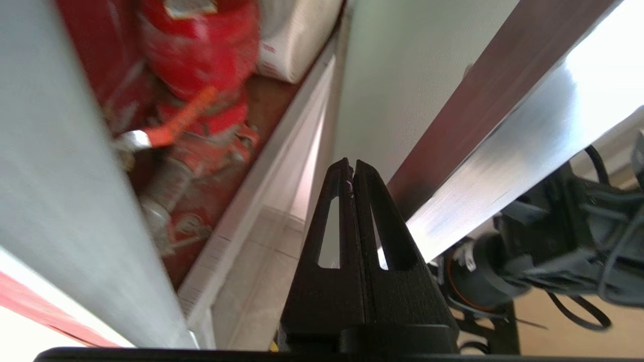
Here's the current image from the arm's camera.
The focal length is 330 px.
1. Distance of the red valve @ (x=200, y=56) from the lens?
Somewhere near 275mm.
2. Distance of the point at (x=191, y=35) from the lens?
Somewhere near 260mm.
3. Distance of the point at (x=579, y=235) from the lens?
Somewhere near 256mm.
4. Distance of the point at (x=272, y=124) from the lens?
Somewhere near 488mm.
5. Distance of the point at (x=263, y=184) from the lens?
Somewhere near 427mm.
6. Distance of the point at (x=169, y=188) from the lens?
Somewhere near 345mm.
